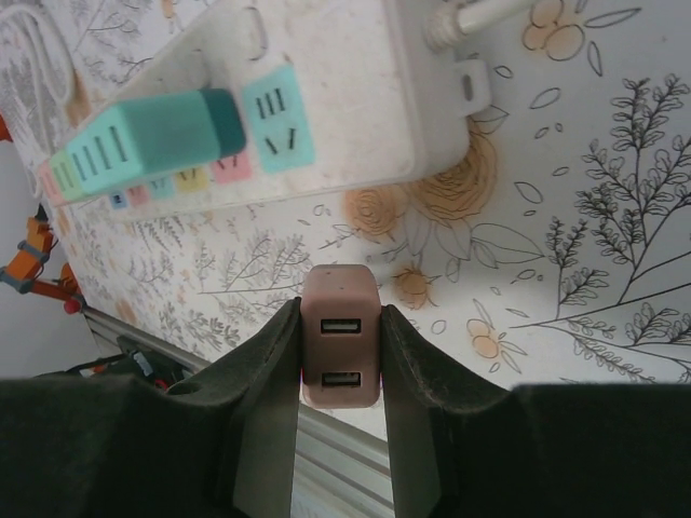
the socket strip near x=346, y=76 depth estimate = 12.7 cm
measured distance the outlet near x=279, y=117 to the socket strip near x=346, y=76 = 3.7 cm
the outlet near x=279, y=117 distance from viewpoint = 15.4 cm
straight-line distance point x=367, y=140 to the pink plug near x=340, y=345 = 6.4 cm
